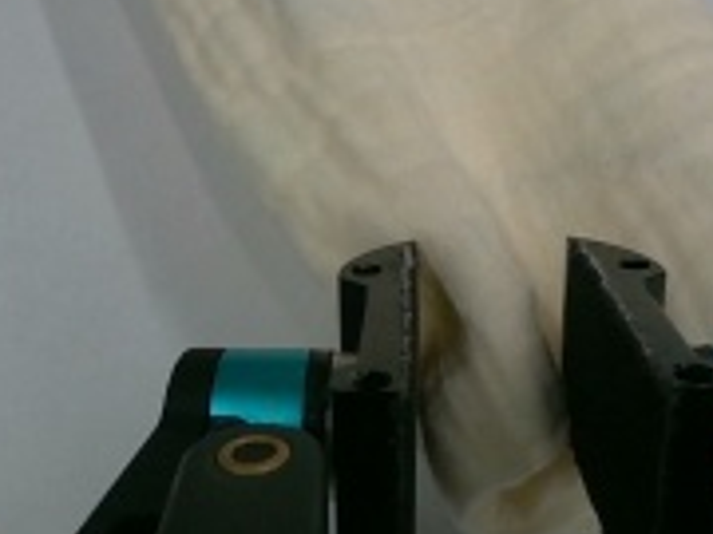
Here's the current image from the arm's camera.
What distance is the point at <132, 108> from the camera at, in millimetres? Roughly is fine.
159 mm.
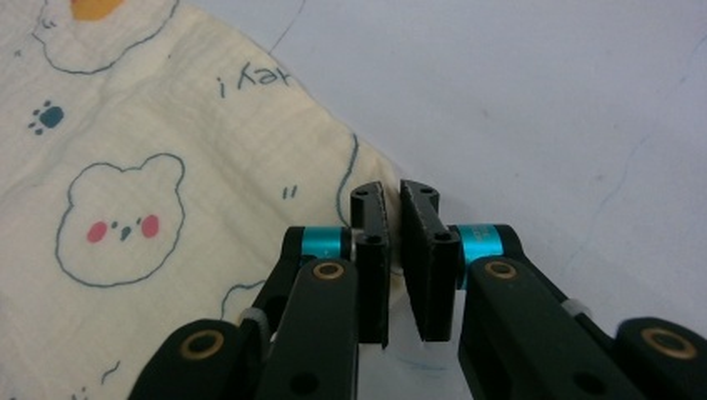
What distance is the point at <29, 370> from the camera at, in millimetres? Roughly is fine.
126 mm.
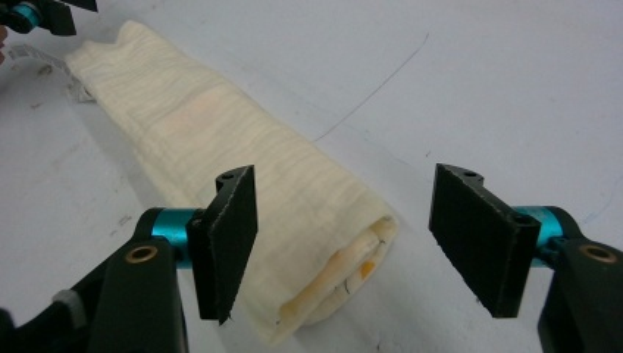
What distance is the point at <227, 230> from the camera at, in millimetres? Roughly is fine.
75 mm.
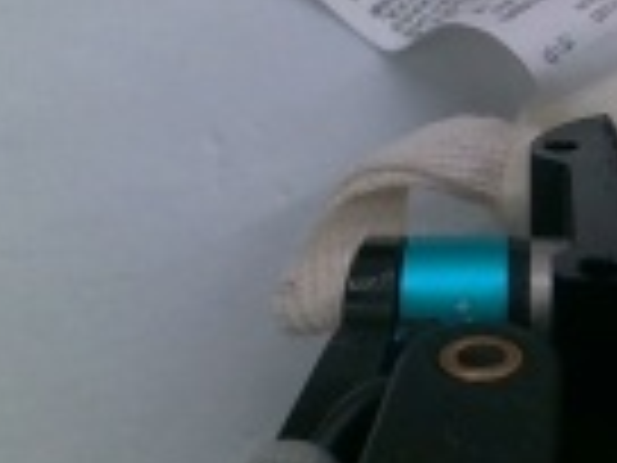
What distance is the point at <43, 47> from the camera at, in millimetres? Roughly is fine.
135 mm.
